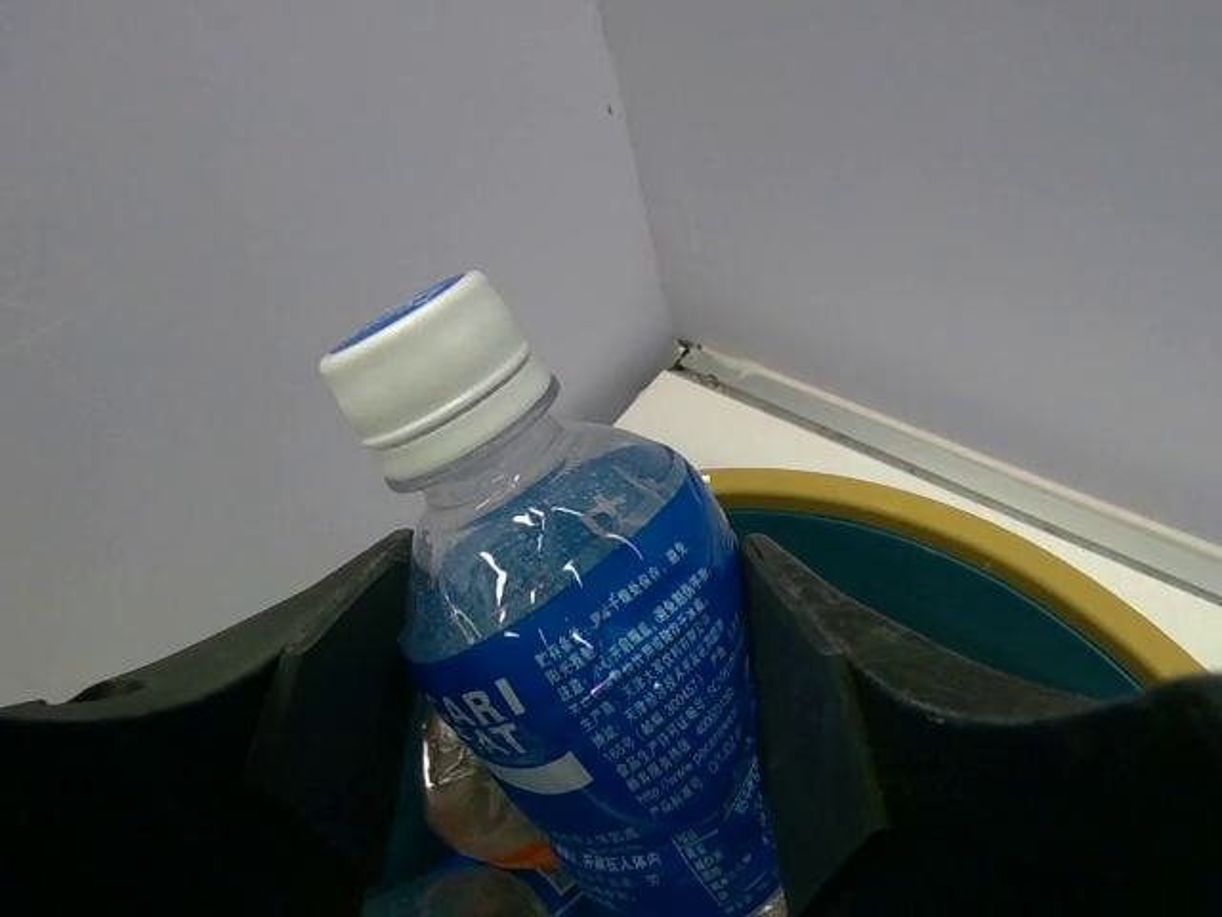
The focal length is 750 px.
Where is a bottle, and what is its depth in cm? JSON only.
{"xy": [575, 635], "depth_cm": 10.9}
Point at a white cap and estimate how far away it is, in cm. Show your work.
Position in the image: (430, 381)
Endpoints: (356, 429), (515, 328)
Size in the image = sqrt((515 - 356)^2 + (429 - 328)^2) = 188 px
True size: about 3.0 cm
Depth = focal length * true size / size in the image = 750 * 3.0 / 188 = 12.0 cm
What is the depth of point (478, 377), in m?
0.114
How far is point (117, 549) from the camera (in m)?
0.380
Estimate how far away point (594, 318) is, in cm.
59.6
